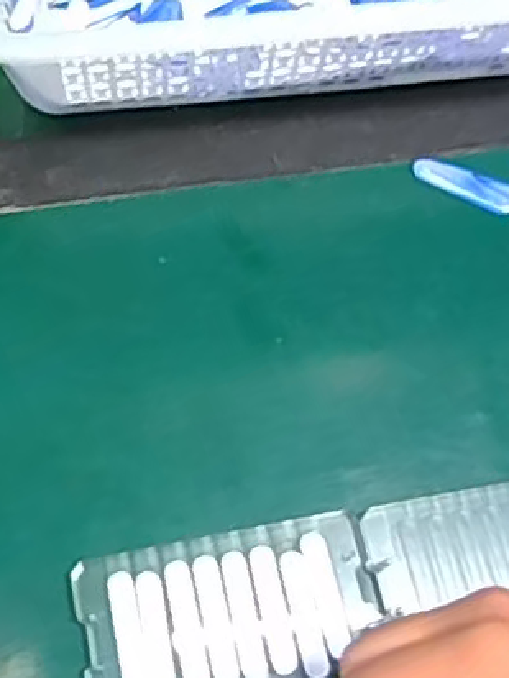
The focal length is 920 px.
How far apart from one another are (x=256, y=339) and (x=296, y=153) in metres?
0.105

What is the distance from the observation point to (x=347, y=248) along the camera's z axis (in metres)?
0.452

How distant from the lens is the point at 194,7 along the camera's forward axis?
1.629ft

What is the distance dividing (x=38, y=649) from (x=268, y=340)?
0.565ft

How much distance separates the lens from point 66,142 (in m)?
0.473

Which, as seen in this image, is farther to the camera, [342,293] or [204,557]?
[342,293]

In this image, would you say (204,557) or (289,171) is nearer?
(204,557)

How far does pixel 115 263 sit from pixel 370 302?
0.124 meters

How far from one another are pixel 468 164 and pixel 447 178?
0.015 m

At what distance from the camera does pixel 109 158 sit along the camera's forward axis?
0.470 meters

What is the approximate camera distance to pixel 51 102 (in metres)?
0.460

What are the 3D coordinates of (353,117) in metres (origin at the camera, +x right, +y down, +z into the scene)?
(0.051, -0.114, 0.486)

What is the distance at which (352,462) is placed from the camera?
0.411 m

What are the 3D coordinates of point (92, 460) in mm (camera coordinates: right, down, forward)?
(-72, 54, 401)

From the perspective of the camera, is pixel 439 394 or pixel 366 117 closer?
pixel 439 394

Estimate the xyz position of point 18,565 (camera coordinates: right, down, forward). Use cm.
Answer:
(-10.1, 9.7, 38.0)

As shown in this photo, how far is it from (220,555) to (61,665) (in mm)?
79

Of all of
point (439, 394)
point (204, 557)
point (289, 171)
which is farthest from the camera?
point (289, 171)

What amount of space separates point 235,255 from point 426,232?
95mm

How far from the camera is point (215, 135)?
0.480 meters

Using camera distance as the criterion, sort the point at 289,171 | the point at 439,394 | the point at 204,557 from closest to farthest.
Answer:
the point at 204,557, the point at 439,394, the point at 289,171

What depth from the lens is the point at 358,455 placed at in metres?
0.412

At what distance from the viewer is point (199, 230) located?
0.454m
